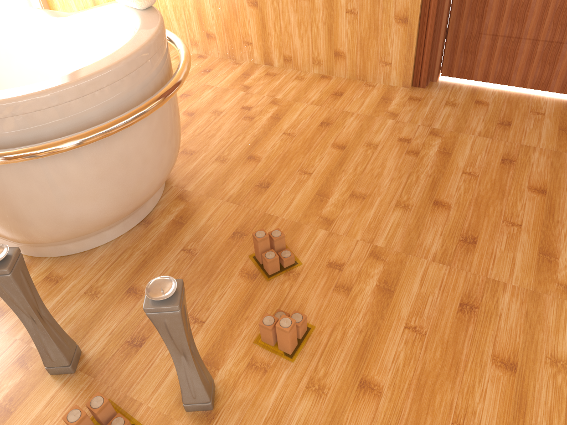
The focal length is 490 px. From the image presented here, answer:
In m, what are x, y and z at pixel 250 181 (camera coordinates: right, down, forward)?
(-0.14, -0.13, 2.08)

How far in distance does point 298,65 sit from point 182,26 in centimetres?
79

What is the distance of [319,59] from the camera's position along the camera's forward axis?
2728mm

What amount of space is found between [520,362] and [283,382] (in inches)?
26.4

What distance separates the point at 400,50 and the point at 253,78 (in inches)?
32.5

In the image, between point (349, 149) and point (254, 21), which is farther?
point (254, 21)

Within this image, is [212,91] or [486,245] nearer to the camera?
[486,245]

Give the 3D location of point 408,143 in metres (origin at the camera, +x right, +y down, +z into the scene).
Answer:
(0.57, -0.31, 2.22)

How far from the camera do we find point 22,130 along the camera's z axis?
4.40ft

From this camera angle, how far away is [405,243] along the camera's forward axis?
176cm

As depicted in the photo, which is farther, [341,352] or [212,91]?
[212,91]

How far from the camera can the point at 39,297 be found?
1.30m

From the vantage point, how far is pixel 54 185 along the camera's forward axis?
148 cm

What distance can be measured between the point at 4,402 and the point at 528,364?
4.87ft

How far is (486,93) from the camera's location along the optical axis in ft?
8.22

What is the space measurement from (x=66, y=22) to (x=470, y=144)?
1.78 m

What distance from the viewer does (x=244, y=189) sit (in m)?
2.05

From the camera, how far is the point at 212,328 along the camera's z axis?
5.04 ft

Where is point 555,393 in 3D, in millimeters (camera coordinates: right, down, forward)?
(725, 483, 1311)

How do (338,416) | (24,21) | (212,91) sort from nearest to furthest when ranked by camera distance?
(338,416) < (24,21) < (212,91)

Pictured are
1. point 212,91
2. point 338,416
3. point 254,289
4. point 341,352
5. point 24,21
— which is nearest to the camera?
point 338,416

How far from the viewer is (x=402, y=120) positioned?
2366 mm

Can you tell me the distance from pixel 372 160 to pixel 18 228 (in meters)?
1.39
